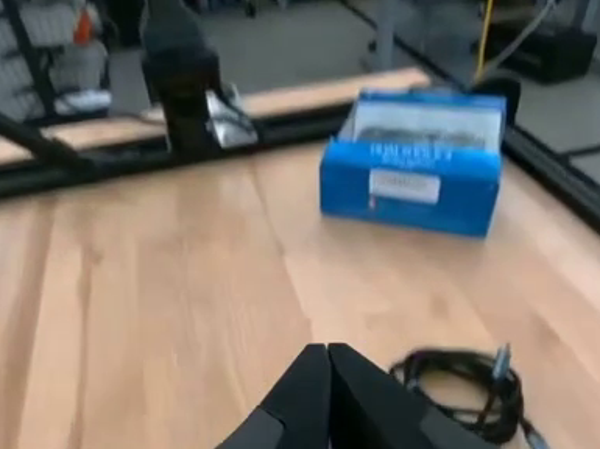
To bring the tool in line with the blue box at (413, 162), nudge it right.
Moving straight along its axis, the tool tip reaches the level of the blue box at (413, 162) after 0.378 m.
